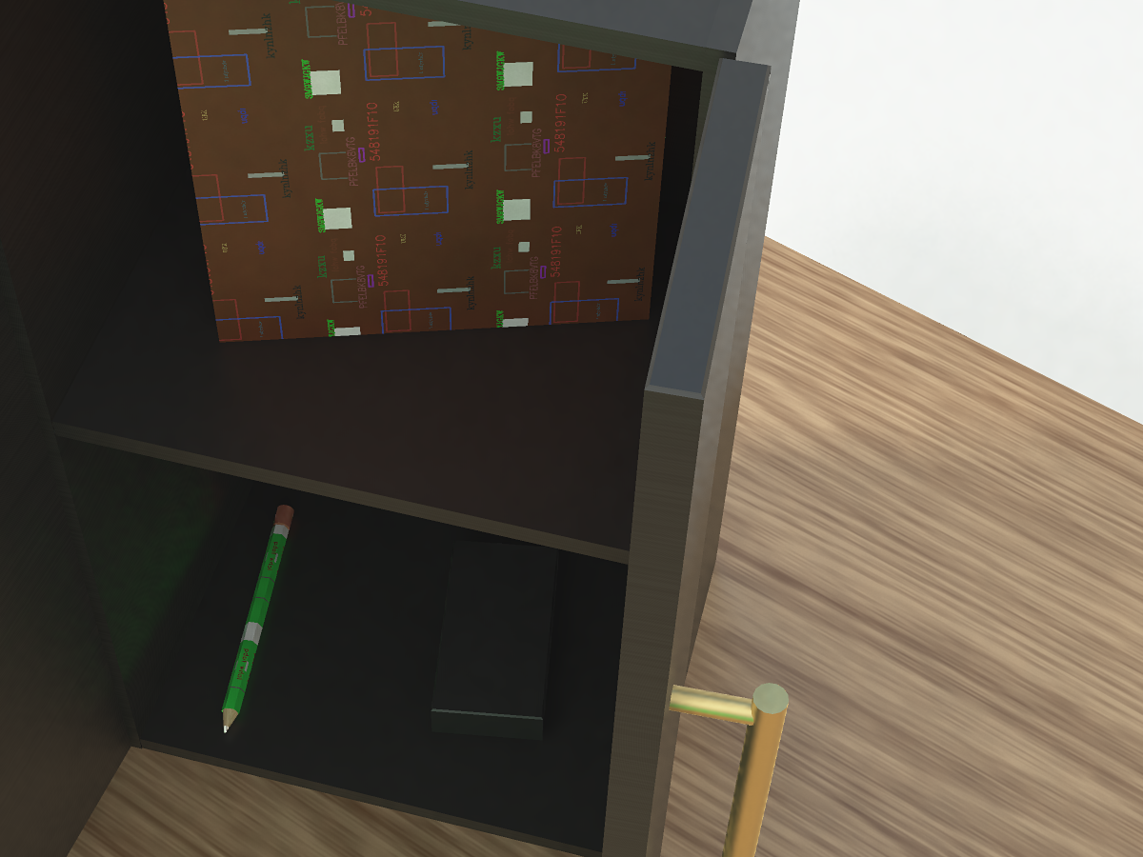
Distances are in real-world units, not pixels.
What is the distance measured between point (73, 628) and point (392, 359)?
7.41 inches

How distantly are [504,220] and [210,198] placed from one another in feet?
0.351

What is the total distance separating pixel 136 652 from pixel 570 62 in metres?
0.374

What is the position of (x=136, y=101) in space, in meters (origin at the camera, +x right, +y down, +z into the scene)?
(-0.166, -0.125, 0.769)

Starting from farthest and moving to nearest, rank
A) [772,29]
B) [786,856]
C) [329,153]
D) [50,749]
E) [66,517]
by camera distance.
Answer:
[786,856] > [50,749] > [66,517] > [329,153] > [772,29]

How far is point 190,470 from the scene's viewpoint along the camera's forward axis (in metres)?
0.928

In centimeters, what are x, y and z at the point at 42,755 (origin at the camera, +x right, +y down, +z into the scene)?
(-22.3, 13.8, 84.8)

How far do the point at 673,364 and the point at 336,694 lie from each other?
0.528 m

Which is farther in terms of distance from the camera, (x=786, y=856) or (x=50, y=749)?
(x=786, y=856)

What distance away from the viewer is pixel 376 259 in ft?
2.467

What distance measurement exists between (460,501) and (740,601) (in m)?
0.305

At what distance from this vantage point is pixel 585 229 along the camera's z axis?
751 mm

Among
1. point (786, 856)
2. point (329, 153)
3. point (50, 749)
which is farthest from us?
point (786, 856)

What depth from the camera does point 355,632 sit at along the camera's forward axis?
3.216 feet

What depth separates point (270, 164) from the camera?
0.709 metres

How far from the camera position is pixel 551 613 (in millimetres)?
966

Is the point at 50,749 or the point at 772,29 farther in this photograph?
the point at 50,749

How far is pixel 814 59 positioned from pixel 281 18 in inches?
67.40

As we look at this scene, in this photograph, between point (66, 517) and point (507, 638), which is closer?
point (66, 517)

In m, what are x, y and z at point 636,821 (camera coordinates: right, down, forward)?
(0.020, 0.122, 0.627)

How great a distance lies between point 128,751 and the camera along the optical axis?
0.946 metres

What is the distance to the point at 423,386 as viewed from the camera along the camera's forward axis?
77.0 cm

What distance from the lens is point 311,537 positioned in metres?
1.015
